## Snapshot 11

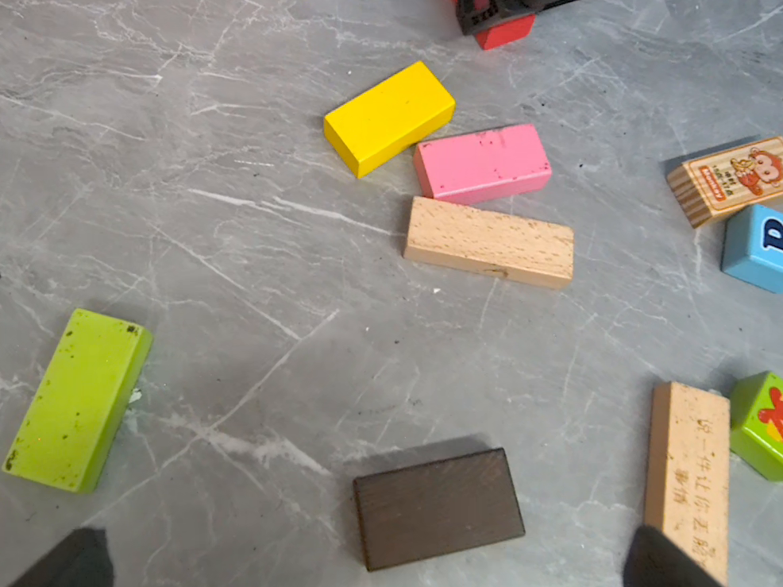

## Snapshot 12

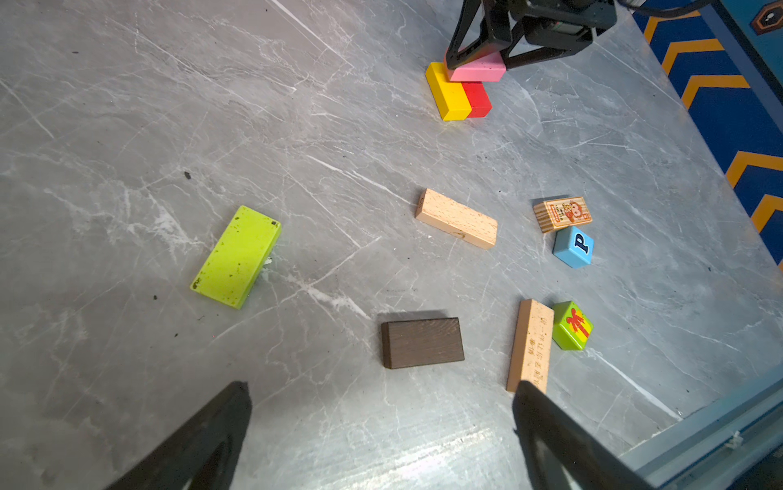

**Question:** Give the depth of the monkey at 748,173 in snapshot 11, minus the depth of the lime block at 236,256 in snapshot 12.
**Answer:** 3.2 inches

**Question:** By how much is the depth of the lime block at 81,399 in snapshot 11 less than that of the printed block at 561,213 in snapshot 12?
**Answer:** 3.2 inches

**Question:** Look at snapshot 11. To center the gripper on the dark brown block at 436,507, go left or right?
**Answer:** right

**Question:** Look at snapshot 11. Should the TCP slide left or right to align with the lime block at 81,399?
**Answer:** left

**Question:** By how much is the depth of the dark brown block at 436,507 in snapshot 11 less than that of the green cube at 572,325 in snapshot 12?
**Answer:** 1.7 inches

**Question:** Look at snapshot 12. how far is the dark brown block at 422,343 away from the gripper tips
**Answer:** 4.4 inches

